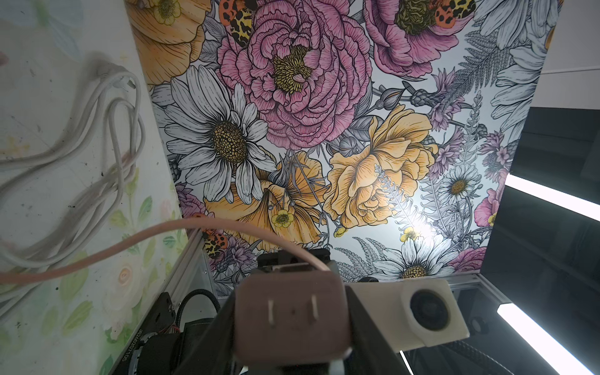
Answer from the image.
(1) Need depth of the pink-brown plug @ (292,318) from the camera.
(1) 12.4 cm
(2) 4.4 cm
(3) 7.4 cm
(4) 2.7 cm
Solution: (3)
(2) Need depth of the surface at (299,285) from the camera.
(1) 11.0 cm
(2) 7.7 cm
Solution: (2)
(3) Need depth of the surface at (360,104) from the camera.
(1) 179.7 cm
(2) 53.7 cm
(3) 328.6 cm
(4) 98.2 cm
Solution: (2)
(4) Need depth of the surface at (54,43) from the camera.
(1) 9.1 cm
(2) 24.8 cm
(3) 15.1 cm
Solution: (2)
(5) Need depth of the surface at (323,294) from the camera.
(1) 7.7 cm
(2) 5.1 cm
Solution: (1)
